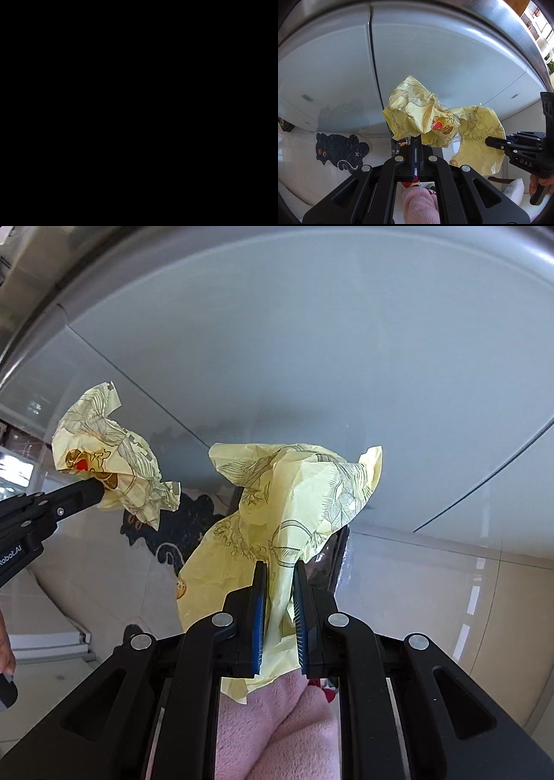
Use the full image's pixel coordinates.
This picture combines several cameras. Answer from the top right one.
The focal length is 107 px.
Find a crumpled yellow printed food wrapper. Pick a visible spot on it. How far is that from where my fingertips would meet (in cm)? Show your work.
Where the fingertips would meet: pixel (415, 138), depth ≈ 13.1 cm
Crumpled yellow printed food wrapper: pixel (419, 117), depth ≈ 9.1 cm
Ahead = object depth - fingertip depth = 9.1 - 13.1 = -4.0 cm
Right of the fingertips ≈ 0.3 cm
Down from the fingertips ≈ -3.0 cm
Straight-line distance = √(ahead² + right² + down²) = √((-4.0)² + 0.3² + (-3.0)²) = 5.0 cm
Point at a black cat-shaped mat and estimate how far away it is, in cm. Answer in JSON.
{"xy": [338, 151], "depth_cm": 60.2}
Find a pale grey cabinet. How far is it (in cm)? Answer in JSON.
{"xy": [433, 60], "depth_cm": 15.1}
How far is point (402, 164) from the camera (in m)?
0.07
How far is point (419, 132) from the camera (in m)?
0.09
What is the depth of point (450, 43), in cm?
11.9
